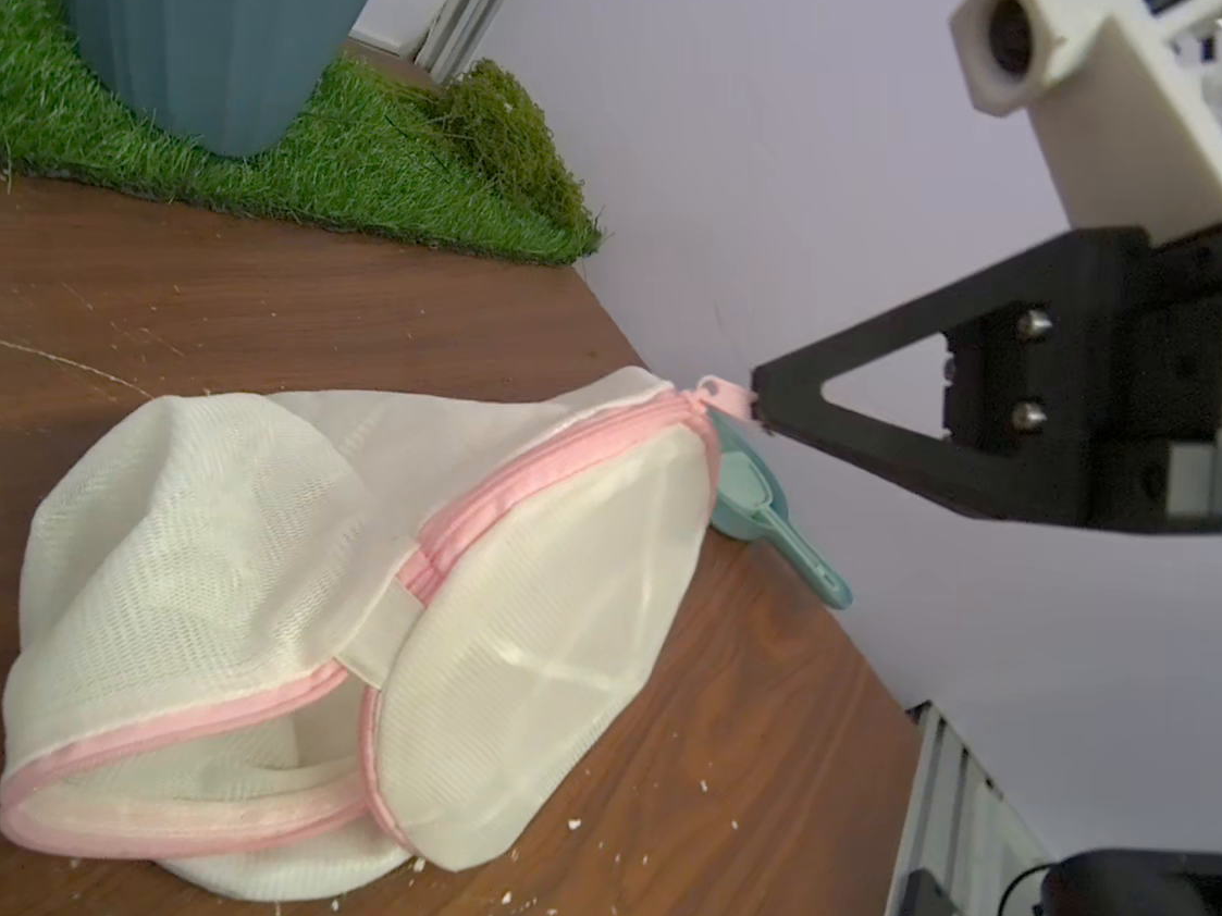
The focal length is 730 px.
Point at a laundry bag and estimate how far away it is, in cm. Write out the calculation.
Location: (347, 597)
Endpoints: (17, 661), (671, 620)
Size in pixels = √((671 - 17)² + (661 - 620)²) = 655 px
Real size ≈ 16.6 cm
Distance from the camera = focal length · real size / size in pixels = 730 · 16.6 / 655 = 18.5 cm
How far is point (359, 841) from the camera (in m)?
0.219
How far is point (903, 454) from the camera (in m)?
0.191
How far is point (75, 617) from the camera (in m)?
0.166
